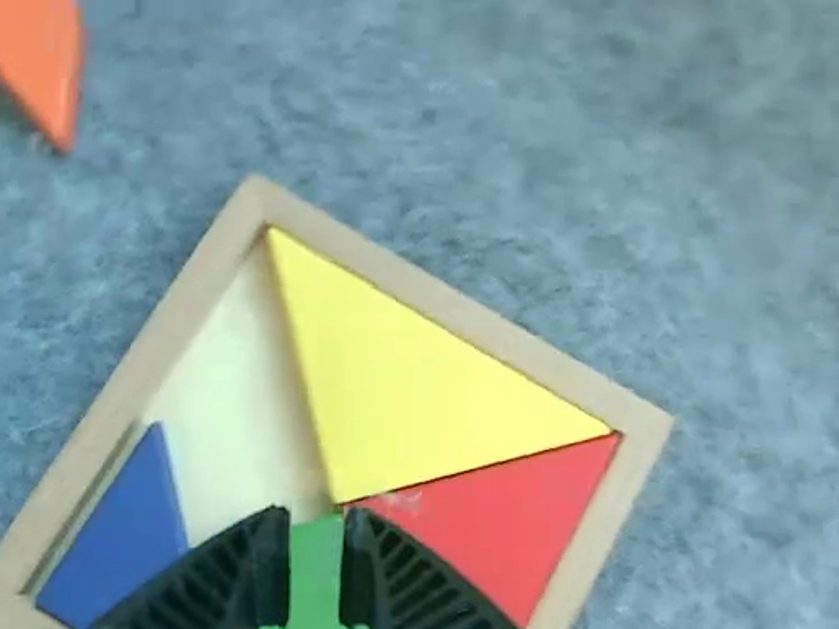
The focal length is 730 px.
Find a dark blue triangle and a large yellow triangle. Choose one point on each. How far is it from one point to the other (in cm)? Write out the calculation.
Dark blue triangle: at (114, 548), depth ≈ 17.0 cm
Large yellow triangle: at (399, 383), depth ≈ 17.9 cm
Offset across the image ≈ 7.7 cm
Depth offset = 17.9 - 17.0 = 0.9 cm
Distance = √(offset across the image² + depth offset²) = √(7.7² + 0.9²) = 7.8 cm
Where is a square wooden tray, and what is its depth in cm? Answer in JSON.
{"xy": [619, 488], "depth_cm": 18.0}
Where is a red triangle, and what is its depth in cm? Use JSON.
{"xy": [513, 522], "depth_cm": 17.5}
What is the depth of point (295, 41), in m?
0.20
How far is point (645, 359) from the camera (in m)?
0.20
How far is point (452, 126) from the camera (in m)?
0.20
